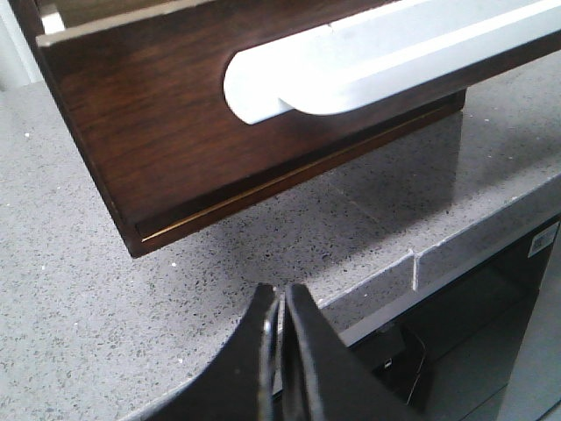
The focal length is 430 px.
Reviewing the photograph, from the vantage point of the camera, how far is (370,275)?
29.3 centimetres

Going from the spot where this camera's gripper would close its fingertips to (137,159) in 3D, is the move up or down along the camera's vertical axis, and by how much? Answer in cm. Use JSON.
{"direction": "up", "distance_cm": 4.7}

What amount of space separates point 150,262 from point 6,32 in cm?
60.3

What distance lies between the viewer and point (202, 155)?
0.189 m

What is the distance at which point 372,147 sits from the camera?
40.7 centimetres

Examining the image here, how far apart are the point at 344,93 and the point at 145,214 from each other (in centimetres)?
9.9

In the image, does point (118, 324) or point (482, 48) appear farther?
point (118, 324)

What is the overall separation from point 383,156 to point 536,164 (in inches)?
4.86

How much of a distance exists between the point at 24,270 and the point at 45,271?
2.0 centimetres

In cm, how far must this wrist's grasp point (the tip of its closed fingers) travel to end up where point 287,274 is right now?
19.1

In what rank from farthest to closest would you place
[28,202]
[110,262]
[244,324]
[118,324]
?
[28,202] → [110,262] → [118,324] → [244,324]

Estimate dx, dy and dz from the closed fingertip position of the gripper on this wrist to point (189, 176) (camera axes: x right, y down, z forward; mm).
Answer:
(-40, -40, 74)

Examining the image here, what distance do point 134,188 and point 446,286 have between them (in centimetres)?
25.8

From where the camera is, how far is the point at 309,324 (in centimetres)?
8.9

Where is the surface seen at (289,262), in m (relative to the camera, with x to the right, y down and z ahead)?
(0.006, 0.051, 0.314)

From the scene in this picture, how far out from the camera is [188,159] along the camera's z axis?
7.31 inches

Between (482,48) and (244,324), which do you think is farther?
(482,48)

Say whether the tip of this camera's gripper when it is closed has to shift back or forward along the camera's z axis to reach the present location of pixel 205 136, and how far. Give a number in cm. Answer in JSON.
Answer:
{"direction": "forward", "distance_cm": 6.9}

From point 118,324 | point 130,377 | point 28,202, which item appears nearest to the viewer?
point 130,377

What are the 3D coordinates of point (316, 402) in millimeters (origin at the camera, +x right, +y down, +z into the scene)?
(5, 31, 64)

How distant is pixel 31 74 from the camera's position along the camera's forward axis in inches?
29.89

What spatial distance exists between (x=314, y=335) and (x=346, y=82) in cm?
10.8

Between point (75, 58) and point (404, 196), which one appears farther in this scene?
point (404, 196)

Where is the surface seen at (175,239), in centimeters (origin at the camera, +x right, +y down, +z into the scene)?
(-8.5, 3.7, 35.0)

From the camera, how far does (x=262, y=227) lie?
1.147ft

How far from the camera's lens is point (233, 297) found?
296 mm

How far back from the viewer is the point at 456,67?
0.613 feet
